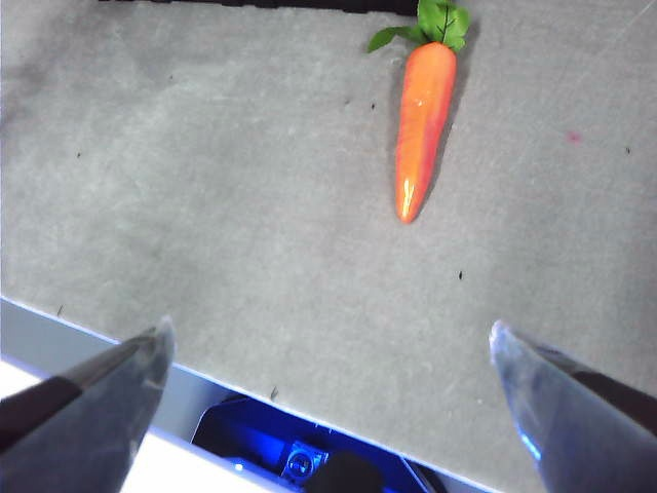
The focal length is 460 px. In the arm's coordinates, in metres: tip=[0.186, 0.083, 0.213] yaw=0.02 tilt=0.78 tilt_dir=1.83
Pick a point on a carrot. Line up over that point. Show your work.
Carrot: pixel (441, 28)
Spot straight below the gripper: (402, 390)
Error right in the picture ≈ 0.048 m
Error up in the picture ≈ 0.272 m
Picture right, in the arm's axes = (cos(yaw), sin(yaw)) = (cos(0.02), sin(0.02)) = (1.000, 0.020)
Picture up, in the arm's axes = (-sin(yaw), cos(yaw)) = (-0.020, 1.000)
Move = error right · picture right + error up · picture up = 0.048 · (1.000, 0.020) + 0.272 · (-0.020, 1.000) = (0.043, 0.273) m
Target = tip + move = (0.186, 0.083) + (0.043, 0.273) = (0.229, 0.356) m
Distance to move = √(0.043² + 0.273²) = 0.276 m
Lined up to begin with (within 0.02 m)? 0.276 ≥ 0.02, so no
